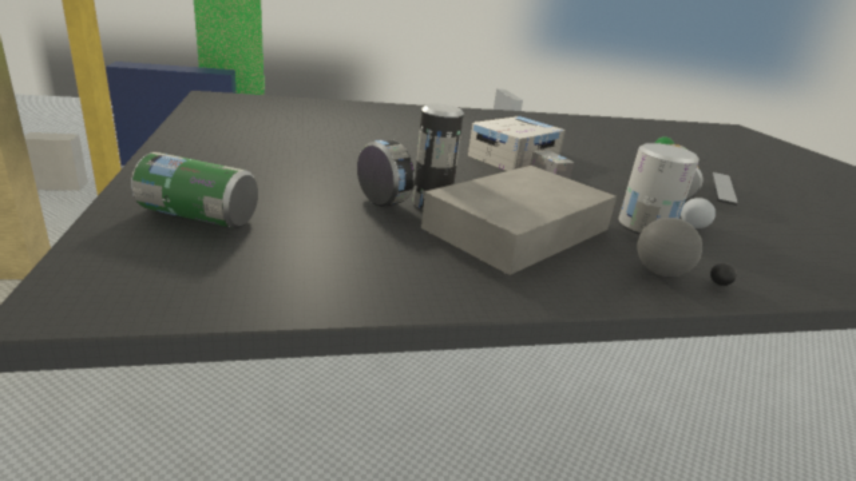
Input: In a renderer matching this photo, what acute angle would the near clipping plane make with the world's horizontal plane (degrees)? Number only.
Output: 64
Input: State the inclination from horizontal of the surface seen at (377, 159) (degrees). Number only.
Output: 90
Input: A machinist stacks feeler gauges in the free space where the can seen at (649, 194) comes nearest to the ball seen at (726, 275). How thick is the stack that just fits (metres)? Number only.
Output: 0.101
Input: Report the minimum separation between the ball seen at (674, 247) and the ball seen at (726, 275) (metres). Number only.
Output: 0.021
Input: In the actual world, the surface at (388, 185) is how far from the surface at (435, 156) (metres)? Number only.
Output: 0.069
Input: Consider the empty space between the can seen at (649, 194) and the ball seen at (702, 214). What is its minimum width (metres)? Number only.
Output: 0.020
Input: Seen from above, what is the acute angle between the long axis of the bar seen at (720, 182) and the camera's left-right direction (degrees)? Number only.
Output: 66
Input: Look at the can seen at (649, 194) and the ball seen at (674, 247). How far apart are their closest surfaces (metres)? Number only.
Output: 0.068
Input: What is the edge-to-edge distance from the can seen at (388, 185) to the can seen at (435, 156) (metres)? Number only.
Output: 0.008
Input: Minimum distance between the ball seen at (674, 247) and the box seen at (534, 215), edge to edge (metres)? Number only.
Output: 0.066
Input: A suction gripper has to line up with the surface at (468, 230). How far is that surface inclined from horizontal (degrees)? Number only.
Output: 90
